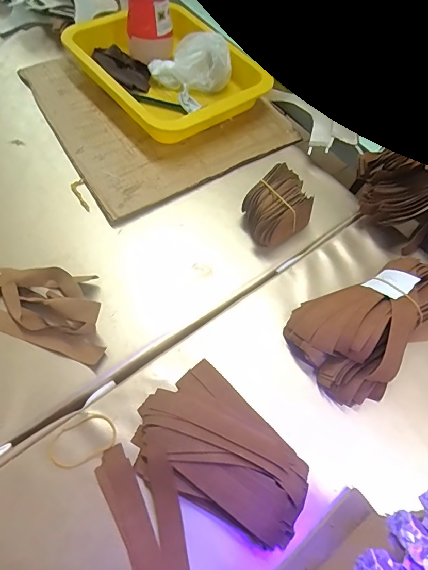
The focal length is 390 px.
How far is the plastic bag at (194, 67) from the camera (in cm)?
53.1
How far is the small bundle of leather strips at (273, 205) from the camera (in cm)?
42.7
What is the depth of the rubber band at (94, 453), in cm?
31.4
